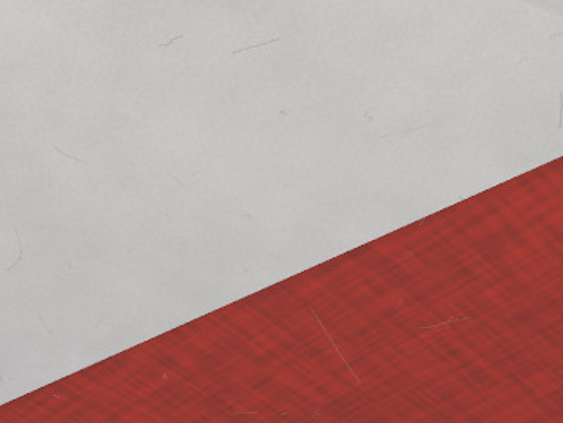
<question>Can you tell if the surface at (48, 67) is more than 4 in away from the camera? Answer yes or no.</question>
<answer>yes</answer>
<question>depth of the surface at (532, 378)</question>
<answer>approximately 10.4 in</answer>
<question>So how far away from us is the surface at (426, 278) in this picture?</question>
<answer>approximately 9.4 in</answer>
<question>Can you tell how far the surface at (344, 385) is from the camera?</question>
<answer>approximately 10.6 in</answer>
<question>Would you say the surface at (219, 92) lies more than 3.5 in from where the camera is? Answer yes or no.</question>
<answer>yes</answer>
